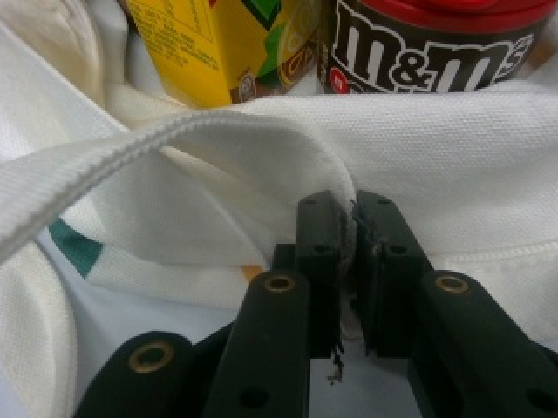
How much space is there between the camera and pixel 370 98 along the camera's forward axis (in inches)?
3.11

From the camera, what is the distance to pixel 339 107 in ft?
0.262

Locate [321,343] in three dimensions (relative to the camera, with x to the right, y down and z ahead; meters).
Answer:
(0.009, 0.027, 0.076)

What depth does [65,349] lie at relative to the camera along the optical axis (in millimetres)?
112

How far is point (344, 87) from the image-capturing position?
4.74 inches

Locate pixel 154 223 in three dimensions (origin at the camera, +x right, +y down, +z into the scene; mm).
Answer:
(-29, 3, 90)

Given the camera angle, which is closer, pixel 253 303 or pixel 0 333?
pixel 253 303

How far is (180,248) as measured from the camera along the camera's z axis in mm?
97

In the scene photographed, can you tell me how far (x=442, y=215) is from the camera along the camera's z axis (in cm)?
9.4

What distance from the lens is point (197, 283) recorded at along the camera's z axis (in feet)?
0.328

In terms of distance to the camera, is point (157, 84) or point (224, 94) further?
point (157, 84)

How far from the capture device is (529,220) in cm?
9.1

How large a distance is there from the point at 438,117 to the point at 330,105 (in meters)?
0.022

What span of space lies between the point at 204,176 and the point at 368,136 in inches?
1.54

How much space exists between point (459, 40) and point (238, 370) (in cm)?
8.7

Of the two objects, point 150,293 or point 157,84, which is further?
point 157,84

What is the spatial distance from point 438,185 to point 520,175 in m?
0.018

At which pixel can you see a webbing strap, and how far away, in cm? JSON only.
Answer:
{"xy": [65, 178], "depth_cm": 4.3}
